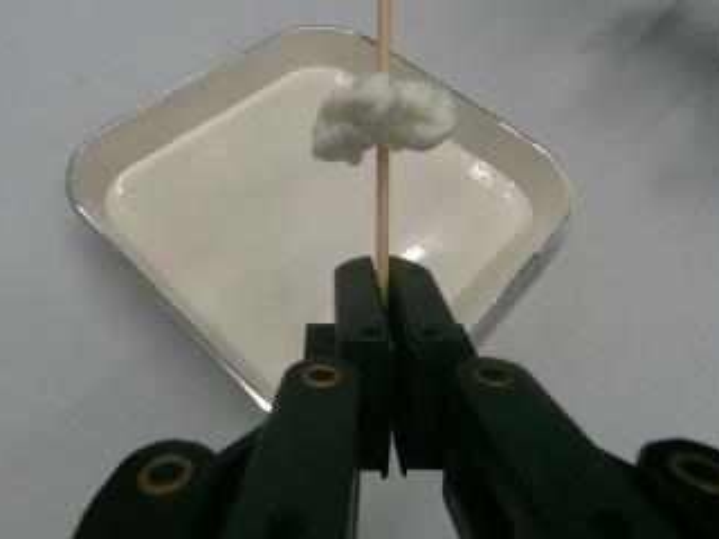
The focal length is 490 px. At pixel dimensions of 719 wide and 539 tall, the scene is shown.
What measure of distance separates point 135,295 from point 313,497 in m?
0.140

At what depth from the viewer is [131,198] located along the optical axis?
0.184 meters

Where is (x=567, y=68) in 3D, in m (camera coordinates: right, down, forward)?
(0.111, -0.108, 0.269)

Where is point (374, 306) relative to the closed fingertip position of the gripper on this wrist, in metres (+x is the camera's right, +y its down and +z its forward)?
(0.001, -0.001, -0.031)

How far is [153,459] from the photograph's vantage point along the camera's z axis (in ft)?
0.185

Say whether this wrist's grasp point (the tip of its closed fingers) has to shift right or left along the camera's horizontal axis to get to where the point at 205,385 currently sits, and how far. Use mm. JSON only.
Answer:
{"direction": "left", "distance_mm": 51}

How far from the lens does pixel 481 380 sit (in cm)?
6.6

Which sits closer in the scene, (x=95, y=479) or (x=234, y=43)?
(x=95, y=479)

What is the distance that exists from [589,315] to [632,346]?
0.017 meters

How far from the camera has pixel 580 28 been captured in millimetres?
292

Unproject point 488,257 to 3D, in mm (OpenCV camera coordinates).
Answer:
(49, -5, 192)

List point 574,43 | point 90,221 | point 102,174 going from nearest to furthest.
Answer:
point 90,221
point 102,174
point 574,43

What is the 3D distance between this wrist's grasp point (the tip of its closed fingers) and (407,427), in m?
0.044

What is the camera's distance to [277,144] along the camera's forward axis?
0.685 ft

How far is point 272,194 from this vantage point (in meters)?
0.194

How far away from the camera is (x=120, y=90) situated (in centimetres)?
21.7

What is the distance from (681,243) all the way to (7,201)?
0.893 feet

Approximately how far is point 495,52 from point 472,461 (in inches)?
10.08

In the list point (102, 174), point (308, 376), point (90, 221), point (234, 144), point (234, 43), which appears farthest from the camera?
point (234, 43)

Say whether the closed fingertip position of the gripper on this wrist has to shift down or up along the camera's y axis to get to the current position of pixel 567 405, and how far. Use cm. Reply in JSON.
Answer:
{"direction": "down", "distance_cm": 3.8}

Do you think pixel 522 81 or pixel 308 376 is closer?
pixel 308 376

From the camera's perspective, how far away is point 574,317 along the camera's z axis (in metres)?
0.185

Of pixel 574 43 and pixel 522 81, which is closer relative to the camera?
pixel 522 81

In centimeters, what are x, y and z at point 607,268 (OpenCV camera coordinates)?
(9.8, 0.0, 19.9)

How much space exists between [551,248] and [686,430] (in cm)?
7.7

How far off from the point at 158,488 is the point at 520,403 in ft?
0.144

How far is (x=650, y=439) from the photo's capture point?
0.164m
